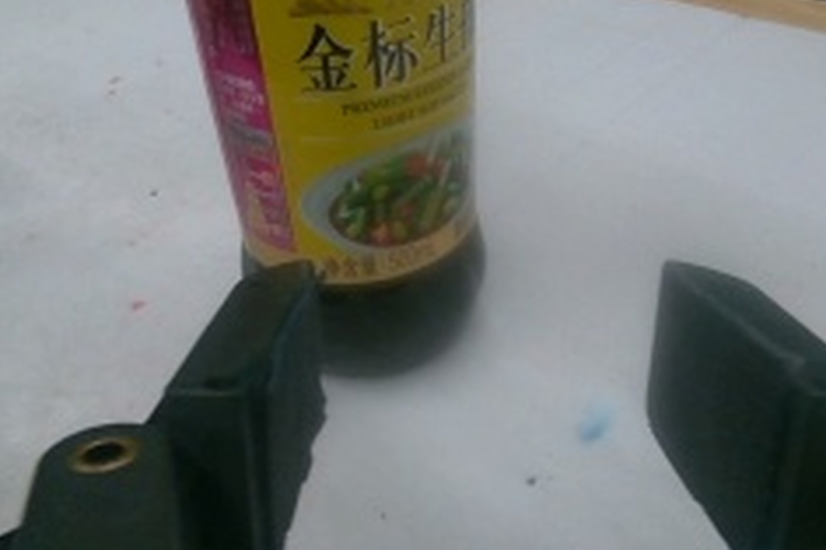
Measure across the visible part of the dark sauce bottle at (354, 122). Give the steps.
True size ≈ 5.4 cm
Endpoints: (219, 127), (471, 119)
Size in the image = sqrt((471 - 219)^2 + (127 - 119)^2) = 252 px
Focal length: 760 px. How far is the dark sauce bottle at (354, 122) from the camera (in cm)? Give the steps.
Depth = focal length * true size / size in the image = 760 * 5.4 / 252 = 16.3 cm
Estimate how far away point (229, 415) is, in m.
0.073
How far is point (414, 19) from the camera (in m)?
0.143
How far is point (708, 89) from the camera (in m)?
0.322
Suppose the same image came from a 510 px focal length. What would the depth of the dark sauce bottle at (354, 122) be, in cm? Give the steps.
Depth = focal length * true size / size in the image = 510 * 5.4 / 252 = 10.9 cm
